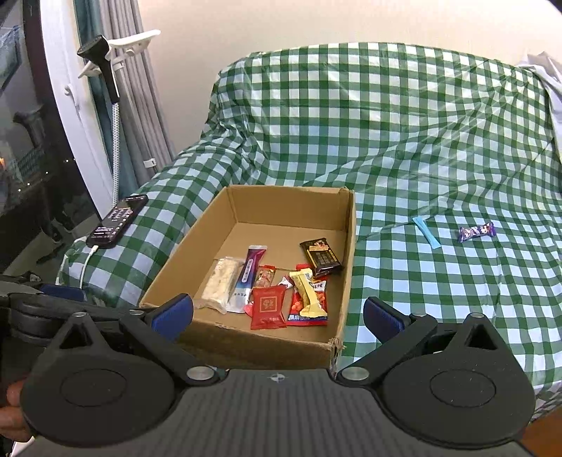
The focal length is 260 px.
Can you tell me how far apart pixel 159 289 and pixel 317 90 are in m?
0.65

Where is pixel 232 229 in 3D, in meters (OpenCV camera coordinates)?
(-0.105, -0.012, 0.587)

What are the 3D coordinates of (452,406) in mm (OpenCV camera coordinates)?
(37, 36, 38)

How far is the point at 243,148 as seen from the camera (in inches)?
29.94

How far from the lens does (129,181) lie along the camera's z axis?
0.86 meters

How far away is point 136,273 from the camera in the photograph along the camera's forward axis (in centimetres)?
37.8

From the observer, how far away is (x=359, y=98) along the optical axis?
643mm

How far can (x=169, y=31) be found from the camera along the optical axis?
2.462 ft

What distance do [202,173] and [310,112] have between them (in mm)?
356

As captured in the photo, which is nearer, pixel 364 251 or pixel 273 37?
pixel 364 251

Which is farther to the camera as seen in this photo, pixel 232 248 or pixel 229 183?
pixel 229 183

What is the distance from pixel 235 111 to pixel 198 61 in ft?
1.14

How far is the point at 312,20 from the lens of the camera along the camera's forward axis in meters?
0.64

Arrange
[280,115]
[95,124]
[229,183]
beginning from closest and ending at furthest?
[229,183] → [280,115] → [95,124]

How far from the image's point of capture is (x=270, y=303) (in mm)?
401

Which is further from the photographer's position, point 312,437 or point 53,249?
point 53,249

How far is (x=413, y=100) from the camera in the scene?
59.5cm

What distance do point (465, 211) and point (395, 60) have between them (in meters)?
0.46

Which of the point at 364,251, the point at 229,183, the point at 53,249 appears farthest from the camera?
the point at 53,249

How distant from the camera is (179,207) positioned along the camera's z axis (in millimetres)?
496

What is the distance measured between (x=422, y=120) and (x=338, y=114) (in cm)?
24.3

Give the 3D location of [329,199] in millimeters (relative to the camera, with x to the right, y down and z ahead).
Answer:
(101, -69, 506)

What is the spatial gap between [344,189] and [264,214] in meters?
0.18
